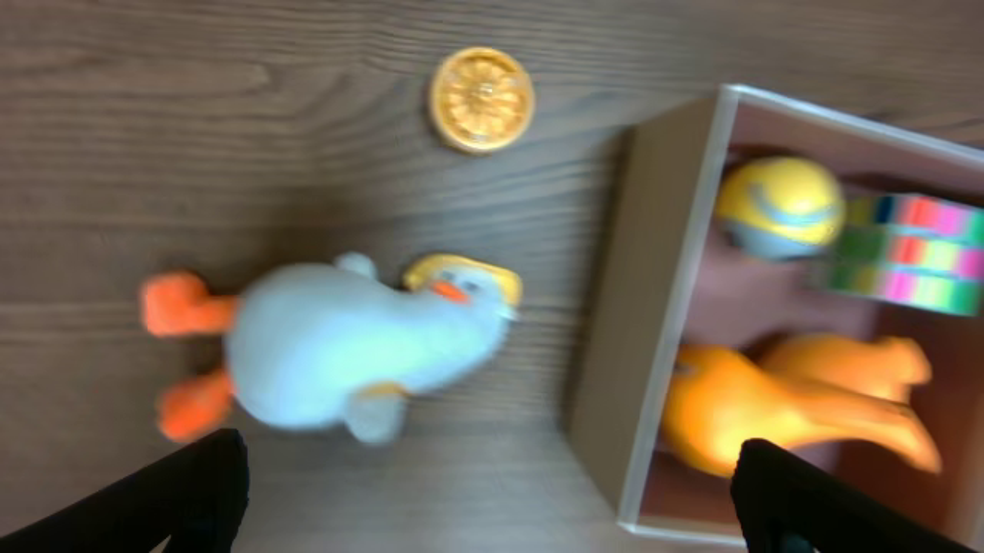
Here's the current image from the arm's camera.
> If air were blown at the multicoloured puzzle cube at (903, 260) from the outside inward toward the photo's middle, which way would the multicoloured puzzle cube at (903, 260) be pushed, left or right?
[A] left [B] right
[A] left
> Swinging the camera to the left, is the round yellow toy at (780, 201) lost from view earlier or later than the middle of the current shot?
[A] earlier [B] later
[A] earlier
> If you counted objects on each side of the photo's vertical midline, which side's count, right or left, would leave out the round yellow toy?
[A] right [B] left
[B] left
